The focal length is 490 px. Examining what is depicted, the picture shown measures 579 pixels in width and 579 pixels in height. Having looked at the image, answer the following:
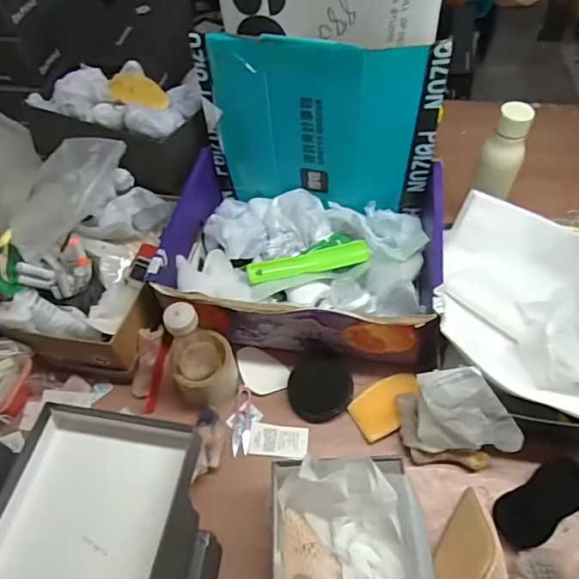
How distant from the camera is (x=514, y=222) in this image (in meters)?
0.735

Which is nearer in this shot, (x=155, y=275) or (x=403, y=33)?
(x=403, y=33)

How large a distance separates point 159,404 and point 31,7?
28.97 inches

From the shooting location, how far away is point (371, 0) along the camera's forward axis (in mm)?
586

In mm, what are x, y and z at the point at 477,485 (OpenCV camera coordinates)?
(242, 253, 631)

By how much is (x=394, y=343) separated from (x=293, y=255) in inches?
9.15

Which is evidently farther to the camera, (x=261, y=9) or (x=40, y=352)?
(x=40, y=352)

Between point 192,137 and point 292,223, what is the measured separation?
8.61 inches

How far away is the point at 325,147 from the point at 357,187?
9.2cm

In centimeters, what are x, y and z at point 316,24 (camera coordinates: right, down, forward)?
(3.5, -34.3, 63.4)

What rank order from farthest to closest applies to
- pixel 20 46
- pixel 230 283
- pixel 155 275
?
pixel 20 46
pixel 230 283
pixel 155 275

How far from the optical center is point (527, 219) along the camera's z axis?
2.381 ft

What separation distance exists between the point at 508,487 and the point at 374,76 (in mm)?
564

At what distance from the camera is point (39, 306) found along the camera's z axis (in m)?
0.716

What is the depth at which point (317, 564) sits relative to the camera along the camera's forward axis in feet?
1.756

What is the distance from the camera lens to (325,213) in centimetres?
81.1

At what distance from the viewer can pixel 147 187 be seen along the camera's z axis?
828 millimetres

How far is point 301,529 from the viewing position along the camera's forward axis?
1.846 ft

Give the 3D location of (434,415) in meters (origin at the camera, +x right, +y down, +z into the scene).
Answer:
(0.179, 0.156, 0.607)

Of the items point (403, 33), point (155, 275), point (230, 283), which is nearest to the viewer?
point (403, 33)

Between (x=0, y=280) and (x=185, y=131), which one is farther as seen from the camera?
(x=185, y=131)

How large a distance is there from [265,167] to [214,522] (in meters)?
0.549

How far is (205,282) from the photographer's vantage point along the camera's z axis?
745 millimetres
